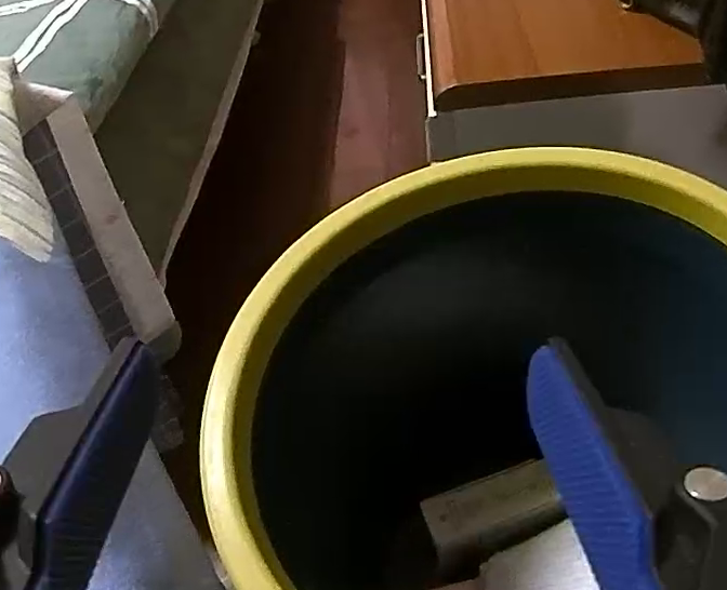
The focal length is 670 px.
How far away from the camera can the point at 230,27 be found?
1227 mm

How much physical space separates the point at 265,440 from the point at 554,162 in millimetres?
165

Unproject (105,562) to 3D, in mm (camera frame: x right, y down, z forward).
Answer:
(-64, 71, 153)

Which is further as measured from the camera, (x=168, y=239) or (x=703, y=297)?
(x=168, y=239)

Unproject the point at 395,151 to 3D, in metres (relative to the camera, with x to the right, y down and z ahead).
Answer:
(0.075, -0.330, 1.513)

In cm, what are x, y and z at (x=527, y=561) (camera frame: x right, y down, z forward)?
(9.5, 15.8, 35.9)

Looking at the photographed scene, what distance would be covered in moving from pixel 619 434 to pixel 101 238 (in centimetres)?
43.6

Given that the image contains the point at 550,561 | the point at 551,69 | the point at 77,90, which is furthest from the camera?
the point at 77,90

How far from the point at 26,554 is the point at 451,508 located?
32.8 cm

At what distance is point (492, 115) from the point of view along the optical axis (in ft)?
1.764

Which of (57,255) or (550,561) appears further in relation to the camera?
(550,561)

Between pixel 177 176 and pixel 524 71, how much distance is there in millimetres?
631

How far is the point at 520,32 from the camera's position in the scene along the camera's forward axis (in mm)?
565

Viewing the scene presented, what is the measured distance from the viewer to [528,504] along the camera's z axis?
1.191 feet

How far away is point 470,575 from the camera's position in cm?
37.0

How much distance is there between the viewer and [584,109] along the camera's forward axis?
0.529 meters

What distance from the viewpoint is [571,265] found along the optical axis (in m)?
0.301

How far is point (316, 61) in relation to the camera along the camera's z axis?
180.9cm

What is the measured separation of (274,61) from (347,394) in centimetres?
172.1

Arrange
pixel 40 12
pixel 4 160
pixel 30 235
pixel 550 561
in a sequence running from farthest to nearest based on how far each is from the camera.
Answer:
1. pixel 40 12
2. pixel 550 561
3. pixel 4 160
4. pixel 30 235

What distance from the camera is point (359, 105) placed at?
1.649m

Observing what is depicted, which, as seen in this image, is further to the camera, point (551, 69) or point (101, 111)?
point (101, 111)

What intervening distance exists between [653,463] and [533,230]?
222 mm
